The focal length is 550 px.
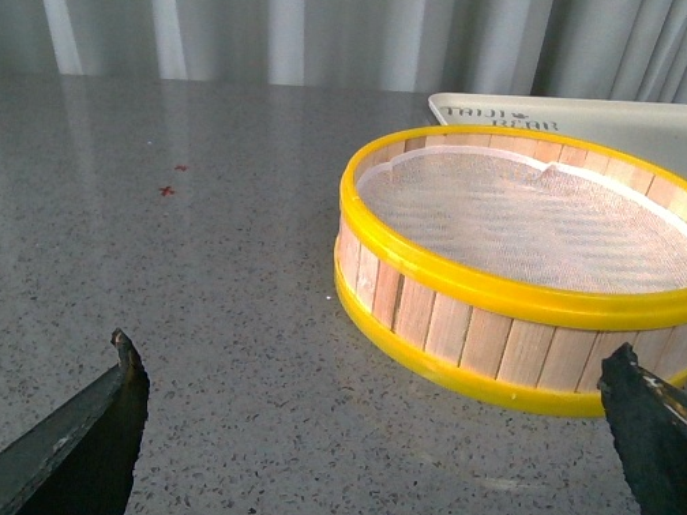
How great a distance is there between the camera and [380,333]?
0.28 m

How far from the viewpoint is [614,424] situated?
0.320ft

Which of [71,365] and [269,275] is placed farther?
[269,275]

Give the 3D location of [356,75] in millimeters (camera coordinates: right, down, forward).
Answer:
(17, -249, 747)

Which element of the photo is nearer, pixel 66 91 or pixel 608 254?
pixel 608 254

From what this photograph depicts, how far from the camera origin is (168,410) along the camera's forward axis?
24.3cm

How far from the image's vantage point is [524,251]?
33.4cm

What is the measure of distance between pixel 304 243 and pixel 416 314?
13.8 cm

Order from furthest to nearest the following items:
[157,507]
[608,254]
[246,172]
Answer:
[246,172], [608,254], [157,507]

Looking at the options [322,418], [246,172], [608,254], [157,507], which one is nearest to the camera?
[157,507]

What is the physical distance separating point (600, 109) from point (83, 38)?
2.222 ft

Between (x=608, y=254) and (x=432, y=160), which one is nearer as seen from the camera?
(x=608, y=254)

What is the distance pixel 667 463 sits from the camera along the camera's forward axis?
0.278 ft

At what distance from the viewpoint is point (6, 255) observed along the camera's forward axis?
0.34 metres

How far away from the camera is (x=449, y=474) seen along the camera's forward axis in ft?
0.74

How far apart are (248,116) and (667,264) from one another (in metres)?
0.46

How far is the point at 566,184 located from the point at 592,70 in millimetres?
410

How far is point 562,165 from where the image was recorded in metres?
0.41

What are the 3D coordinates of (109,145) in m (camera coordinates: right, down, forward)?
(-0.228, -0.110, 0.520)

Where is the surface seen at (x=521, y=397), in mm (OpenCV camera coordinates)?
(82, 65, 254)

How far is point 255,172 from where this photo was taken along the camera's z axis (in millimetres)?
481

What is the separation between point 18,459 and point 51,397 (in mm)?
203

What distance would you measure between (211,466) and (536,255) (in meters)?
0.22
